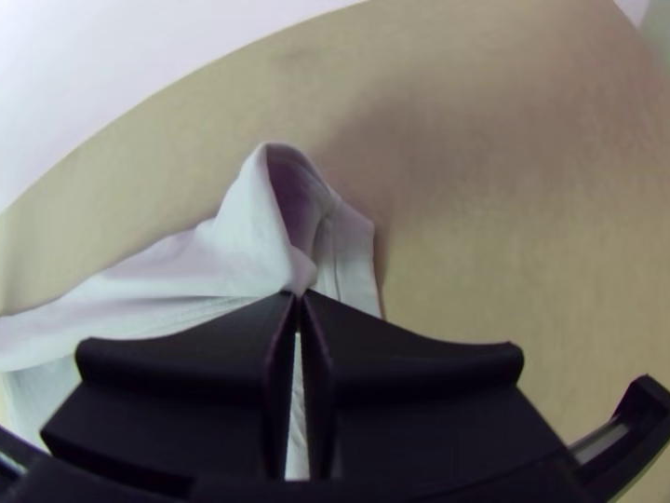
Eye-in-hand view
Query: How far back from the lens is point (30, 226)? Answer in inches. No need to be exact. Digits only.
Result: 11
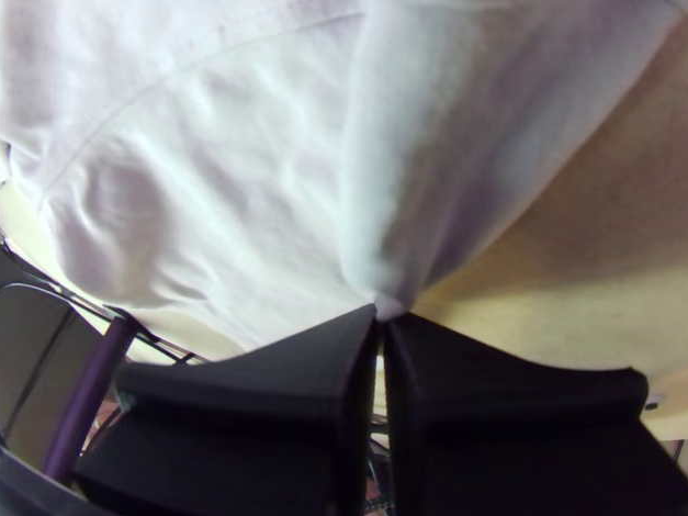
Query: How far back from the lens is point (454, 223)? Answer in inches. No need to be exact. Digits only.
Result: 3
